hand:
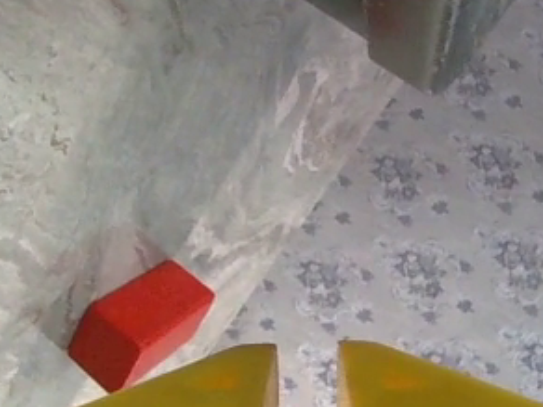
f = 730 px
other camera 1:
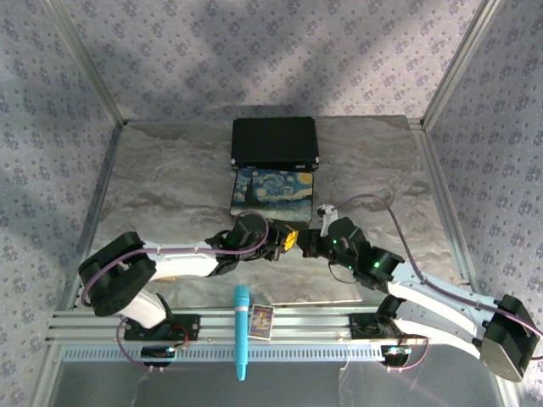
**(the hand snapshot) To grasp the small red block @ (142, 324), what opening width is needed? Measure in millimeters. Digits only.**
39

